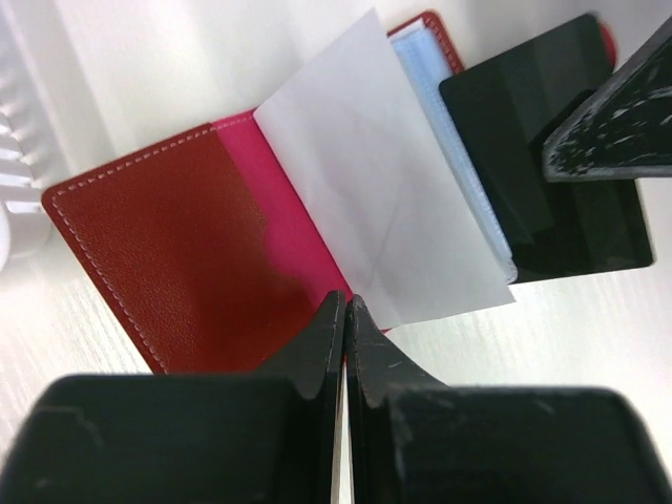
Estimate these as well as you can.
How far does the camera sit from the red card holder at pixel x=179, y=236? Report lengths in metres. Digits only.
=> 0.127
point x=179, y=27 further from lens than point x=476, y=263
Reply YES or NO.
=> YES
Which of point x=170, y=489 and the black credit card at pixel x=525, y=147 is at the greater distance from the camera?
=> black credit card at pixel x=525, y=147
How far away does point x=453, y=143 sit from the point where this was shot? Report lengths in metres. Digits only.
=> 0.153
